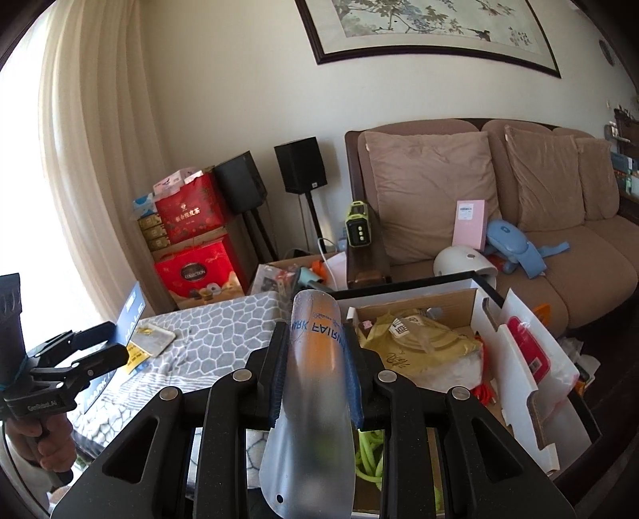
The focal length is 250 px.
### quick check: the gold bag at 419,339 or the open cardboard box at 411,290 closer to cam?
gold bag

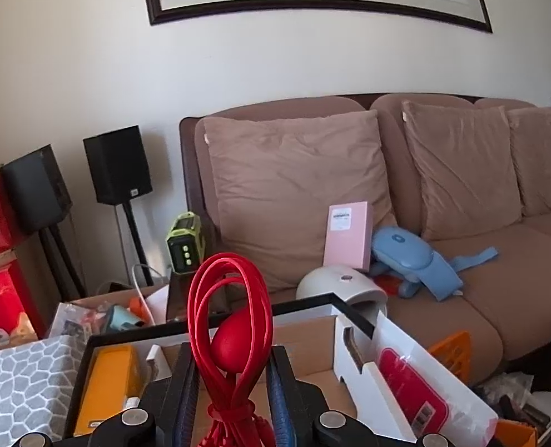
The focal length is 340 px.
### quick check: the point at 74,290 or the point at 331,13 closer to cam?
point at 74,290

